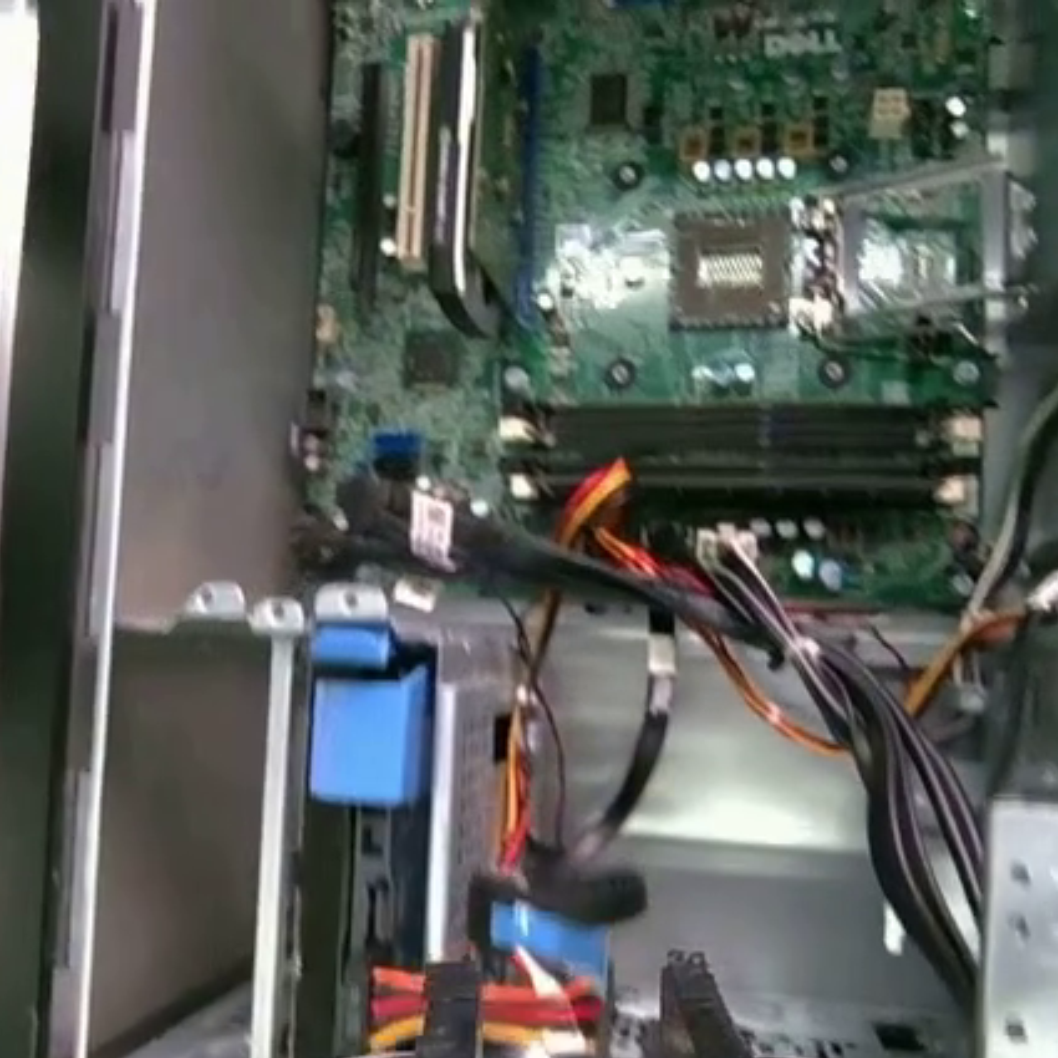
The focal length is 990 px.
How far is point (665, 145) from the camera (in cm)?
35.9
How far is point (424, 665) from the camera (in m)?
0.24
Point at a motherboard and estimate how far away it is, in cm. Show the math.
Location: (673, 237)
Edges: (323, 257), (985, 308)
Apparent span = √((985 - 323)² + (308 - 257)²) = 664 px
Physical span ≈ 24.0 cm
Depth = focal length · physical span / apparent span = 990 · 24.0 / 664 = 35.8 cm
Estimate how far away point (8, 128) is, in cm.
44.1
